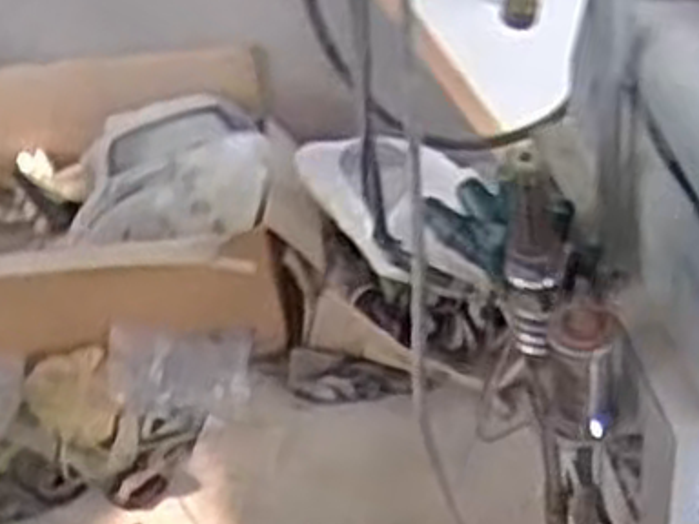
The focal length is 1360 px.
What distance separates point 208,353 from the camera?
1.814 metres

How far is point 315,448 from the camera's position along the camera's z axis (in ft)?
5.705

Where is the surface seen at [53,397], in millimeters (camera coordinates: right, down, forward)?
(-367, 170, 1733)

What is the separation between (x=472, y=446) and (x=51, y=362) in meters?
0.549

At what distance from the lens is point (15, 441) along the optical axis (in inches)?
70.04

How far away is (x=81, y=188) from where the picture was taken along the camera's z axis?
1818 millimetres

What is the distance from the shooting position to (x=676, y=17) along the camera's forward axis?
3.209 feet

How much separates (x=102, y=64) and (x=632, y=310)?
956 millimetres

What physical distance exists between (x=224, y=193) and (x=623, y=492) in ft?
2.449

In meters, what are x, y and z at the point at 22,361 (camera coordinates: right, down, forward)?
(-0.417, 0.128, 1.787)

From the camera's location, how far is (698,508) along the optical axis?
1.029m

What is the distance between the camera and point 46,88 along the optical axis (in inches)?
71.20

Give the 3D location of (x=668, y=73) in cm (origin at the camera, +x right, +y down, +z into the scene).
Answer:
(22.6, -13.3, 94.9)

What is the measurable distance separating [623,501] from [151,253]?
681mm

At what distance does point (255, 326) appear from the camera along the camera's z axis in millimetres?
1804

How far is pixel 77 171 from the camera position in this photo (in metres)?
1.805

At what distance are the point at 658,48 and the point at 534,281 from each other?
0.197m
